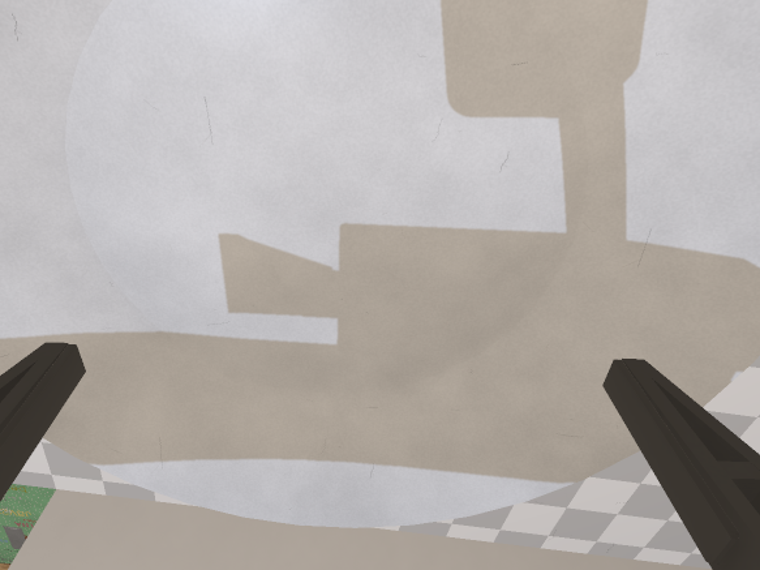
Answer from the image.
The gripper should point straight at the surface at (x=673, y=222). How far must it move in each in-plane direction?
A) left 0.09 m; up 0.01 m B) right 0.09 m; up 0.01 m
Answer: B)
What is the projected distance from the fingertips to the surface at (x=166, y=300) along the approach direction?
A) 0.06 m B) 0.03 m
Answer: A)
Determine how far the end effector tips are from the plate @ (x=351, y=206).
A) 0.06 m B) 0.03 m
Answer: A)
Calculate the tool-frame translation, excluding approach, that aligns the gripper with the surface at (x=224, y=376).
A) left 0.05 m; down 0.06 m B) left 0.05 m; up 0.06 m C) right 0.05 m; down 0.06 m D) right 0.05 m; up 0.06 m
Answer: A)
Distance from the jaw tips to the surface at (x=673, y=222) along the approach axis?
A) 0.23 m B) 0.14 m C) 0.05 m D) 0.08 m
Answer: C)
Robot self-check: advance 0.11 m in gripper direction; still short of the surface at (x=224, y=376)?
A) Yes B) No
Answer: B)
From the wrist camera, does the surface at (x=166, y=300) show up left or right of the gripper?
A) right B) left
Answer: B)
